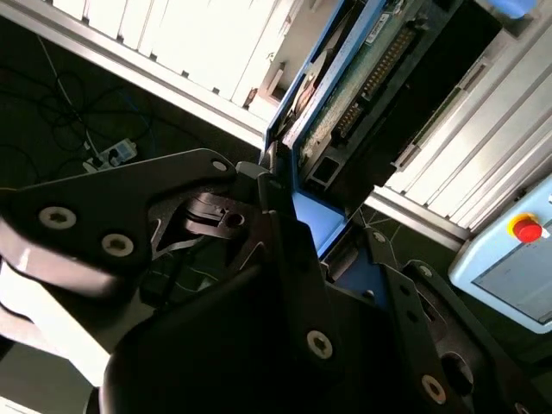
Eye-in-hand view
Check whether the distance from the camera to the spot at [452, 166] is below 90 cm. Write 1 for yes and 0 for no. 1
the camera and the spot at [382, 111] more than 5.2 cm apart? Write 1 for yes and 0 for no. 1
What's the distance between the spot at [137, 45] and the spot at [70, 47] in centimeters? roughly 7.7 cm
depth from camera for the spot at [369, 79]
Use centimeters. The camera is 11.9 cm from the spot at [369, 79].
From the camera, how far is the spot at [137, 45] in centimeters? About 38.1 cm.
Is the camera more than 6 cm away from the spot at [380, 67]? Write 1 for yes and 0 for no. 1
